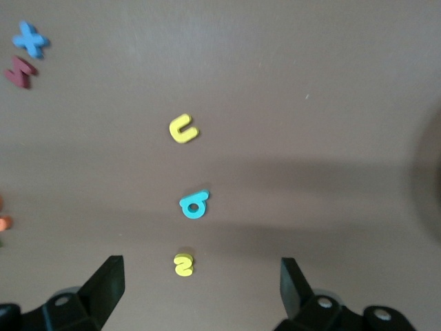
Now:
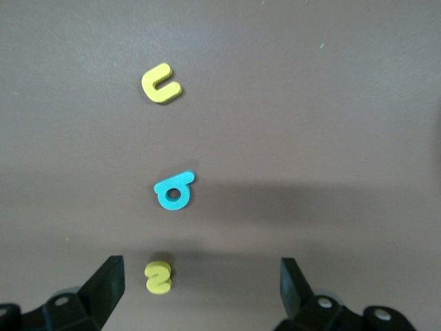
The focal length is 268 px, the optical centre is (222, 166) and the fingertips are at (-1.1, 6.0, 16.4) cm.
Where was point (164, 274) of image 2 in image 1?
[188, 262]
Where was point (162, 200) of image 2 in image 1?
[185, 211]
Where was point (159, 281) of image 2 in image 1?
[184, 267]
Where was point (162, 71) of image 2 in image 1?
[183, 120]
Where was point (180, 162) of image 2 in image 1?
[198, 184]
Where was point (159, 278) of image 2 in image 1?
[184, 266]
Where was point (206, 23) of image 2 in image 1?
[216, 82]
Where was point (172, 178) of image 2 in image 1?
[192, 196]
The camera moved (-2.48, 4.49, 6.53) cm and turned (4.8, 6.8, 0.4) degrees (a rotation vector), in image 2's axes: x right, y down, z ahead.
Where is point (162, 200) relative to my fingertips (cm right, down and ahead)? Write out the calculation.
Match in image 1: (185, 211)
Lens distortion: small
Corrected for the turn = (185, 211) rotated by (-4.8, -6.8, -0.4) degrees = (151, 236)
Shift in y = 236 - 200 = 36 px
Pixels from centre = 236 - 166 = 70 px
Depth = (focal length × move down - pixels from centre × move ahead) / shift = (268 × 4.49 - 70 × 6.53) / 36 = (1203.32 - 457.1) / 36 = 746.22 / 36 = 20.7 cm
Right of the camera = (x - centre x) × depth / focal length = (162 - 222) × 20.7 / 268 = -4.6 cm
Down from the camera = (y - centre y) × depth / focal length = (200 - 166) × 20.7 / 268 = 2.6 cm
From the fingertips = (right, down, depth) - fingertips = (-4.6, 2.6, 20.7) - (-1.1, 6.0, 16.4) = (-3.5, -3.4, 4.3) cm
Between the fingers? no
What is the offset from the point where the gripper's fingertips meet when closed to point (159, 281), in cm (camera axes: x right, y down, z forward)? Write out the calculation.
Match in image 1: (184, 267)
Lens distortion: small
Corrected for the turn = (184, 267) rotated by (-4.8, -6.8, -0.4) degrees = (150, 297)
Shift in y = 297 - 281 = 16 px
Pixels from centre = 297 - 166 = 131 px
Depth = (focal length × move down - pixels from centre × move ahead) / shift = (268 × 4.49 - 131 × 6.53) / 16 = (1203.32 - 855.43) / 16 = 347.89 / 16 = 21.7 cm
Right of the camera = (x - centre x) × depth / focal length = (159 - 222) × 21.7 / 268 = -5.1 cm
Down from the camera = (y - centre y) × depth / focal length = (281 - 166) × 21.7 / 268 = 9.3 cm
From the fingertips = (right, down, depth) - fingertips = (-5.1, 9.3, 21.7) - (-1.1, 6.0, 16.4) = (-4.0, 3.3, 5.3) cm
Between the fingers? no
